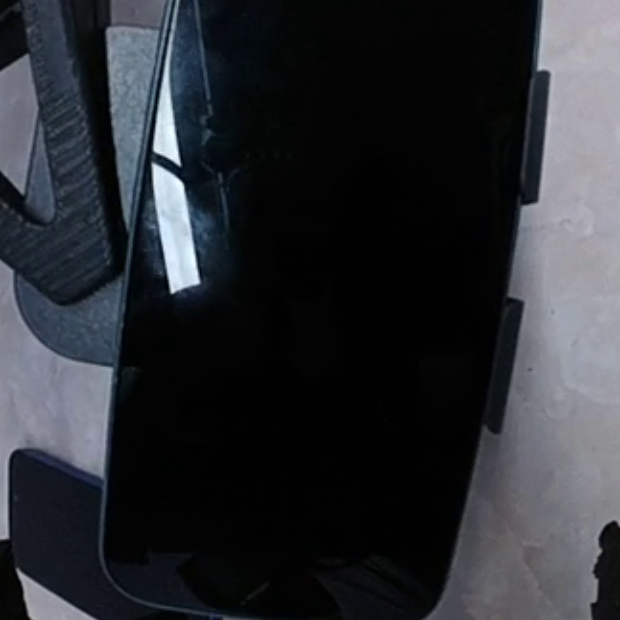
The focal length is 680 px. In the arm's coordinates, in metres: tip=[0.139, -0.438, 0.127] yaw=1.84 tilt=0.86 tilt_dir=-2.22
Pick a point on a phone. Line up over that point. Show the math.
Phone: at (331, 185)
Where the gripper would land: (409, 534)
Gap right in the image ≈ -0.002 m
Gap up in the image ≈ 0.065 m
Image right, in the arm's axes = (cos(yaw), sin(yaw)) = (cos(1.84), sin(1.84)) = (-0.266, 0.964)
Image up, in the arm's axes = (-sin(yaw), cos(yaw)) = (-0.964, -0.266)
Move = gap right · image right + gap up · image up = -0.002 · (-0.266, 0.964) + 0.065 · (-0.964, -0.266) = (-0.062, -0.019) m
Target = tip + move = (0.139, -0.438) + (-0.062, -0.019) = (0.077, -0.457) m
Distance to move = √((-0.062)² + (-0.019)²) = 0.065 m
Lined up to begin with (within 0.02 m)? 0.065 ≥ 0.02, so no
